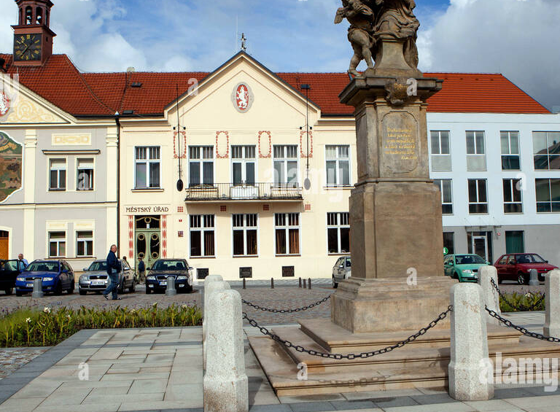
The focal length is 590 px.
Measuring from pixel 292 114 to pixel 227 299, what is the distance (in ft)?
97.2

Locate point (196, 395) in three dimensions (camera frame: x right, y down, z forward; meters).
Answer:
(-0.95, 2.17, 6.70)

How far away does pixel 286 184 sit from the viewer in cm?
3441

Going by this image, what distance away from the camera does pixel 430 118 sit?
37.7 meters

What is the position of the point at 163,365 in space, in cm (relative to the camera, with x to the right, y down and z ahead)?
(-171, 235, 865)

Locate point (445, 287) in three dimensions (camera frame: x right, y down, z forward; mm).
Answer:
(2310, 1136, 8051)

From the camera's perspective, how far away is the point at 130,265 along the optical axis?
3277cm

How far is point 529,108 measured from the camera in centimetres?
4046

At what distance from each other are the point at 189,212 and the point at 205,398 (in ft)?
92.6

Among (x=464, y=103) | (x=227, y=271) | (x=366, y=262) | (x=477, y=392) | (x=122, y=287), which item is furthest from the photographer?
(x=464, y=103)

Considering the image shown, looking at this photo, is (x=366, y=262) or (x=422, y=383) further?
(x=366, y=262)

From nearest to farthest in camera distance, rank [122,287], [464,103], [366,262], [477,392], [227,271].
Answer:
1. [477,392]
2. [366,262]
3. [122,287]
4. [227,271]
5. [464,103]

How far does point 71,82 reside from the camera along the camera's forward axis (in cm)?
3710

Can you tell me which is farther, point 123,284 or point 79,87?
point 79,87

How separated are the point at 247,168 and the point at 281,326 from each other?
2268 centimetres

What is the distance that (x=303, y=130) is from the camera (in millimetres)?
34682

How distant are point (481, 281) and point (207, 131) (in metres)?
25.9

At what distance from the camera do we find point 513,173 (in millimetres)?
38573

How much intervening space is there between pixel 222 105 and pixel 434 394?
29.6m

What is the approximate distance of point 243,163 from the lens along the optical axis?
34.3 metres

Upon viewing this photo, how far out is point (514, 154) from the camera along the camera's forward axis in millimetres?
38779

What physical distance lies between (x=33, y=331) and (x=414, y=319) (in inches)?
293

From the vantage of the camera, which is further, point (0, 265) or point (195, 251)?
point (195, 251)
